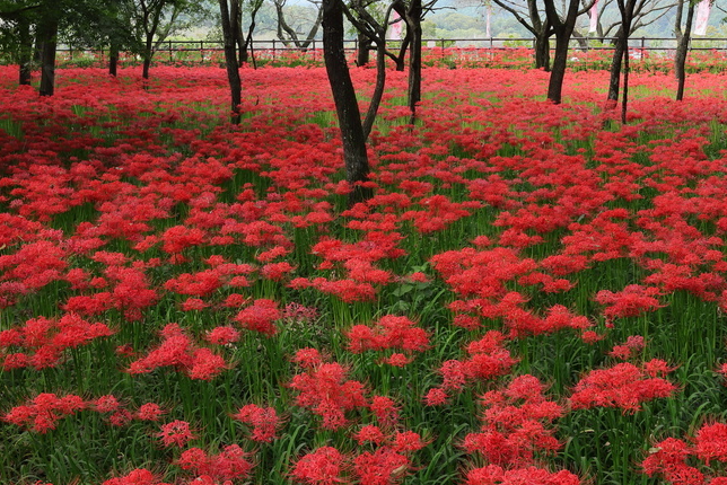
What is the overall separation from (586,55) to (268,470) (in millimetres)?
36181

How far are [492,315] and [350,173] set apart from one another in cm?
517

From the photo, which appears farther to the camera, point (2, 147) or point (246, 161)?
point (2, 147)

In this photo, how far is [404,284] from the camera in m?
5.75

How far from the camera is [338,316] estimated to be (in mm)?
5083

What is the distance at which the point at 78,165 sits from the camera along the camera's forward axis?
839 cm

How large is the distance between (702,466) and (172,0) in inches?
445

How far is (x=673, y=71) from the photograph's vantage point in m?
30.5

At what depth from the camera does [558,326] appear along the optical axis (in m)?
3.67

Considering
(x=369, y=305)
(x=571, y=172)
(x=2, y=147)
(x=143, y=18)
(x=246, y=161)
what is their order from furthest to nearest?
(x=143, y=18) → (x=2, y=147) → (x=246, y=161) → (x=571, y=172) → (x=369, y=305)

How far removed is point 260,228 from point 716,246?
379cm

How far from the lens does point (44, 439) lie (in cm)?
406

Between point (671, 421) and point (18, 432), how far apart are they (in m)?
3.63

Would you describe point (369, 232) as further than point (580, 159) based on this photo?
No

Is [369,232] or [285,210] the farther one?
[285,210]

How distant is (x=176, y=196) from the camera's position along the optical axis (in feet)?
23.4

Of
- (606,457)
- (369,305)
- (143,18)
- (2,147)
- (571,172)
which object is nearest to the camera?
(606,457)

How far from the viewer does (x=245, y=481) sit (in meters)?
3.44

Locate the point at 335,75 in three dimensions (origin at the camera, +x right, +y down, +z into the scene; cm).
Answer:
(-33, -201, 855)

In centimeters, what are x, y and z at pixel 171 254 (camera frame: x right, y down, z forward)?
(-154, 9, 589)

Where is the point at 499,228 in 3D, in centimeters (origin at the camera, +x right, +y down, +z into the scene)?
(137, -14, 713)

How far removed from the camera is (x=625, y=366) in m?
3.06

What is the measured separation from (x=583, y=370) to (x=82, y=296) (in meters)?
3.04
